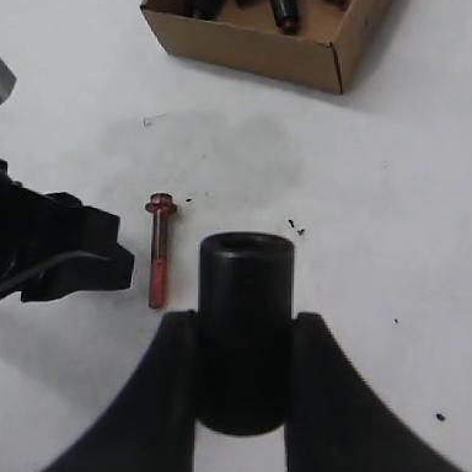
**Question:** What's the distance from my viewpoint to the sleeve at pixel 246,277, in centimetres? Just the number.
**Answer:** 10.4

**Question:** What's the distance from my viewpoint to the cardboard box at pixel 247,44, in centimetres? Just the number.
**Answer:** 41.2

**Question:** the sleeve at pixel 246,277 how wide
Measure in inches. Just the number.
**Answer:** 0.6

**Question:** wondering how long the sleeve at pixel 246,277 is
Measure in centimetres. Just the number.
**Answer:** 3.5

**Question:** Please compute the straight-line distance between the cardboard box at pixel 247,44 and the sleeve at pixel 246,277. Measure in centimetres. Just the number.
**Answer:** 32.8

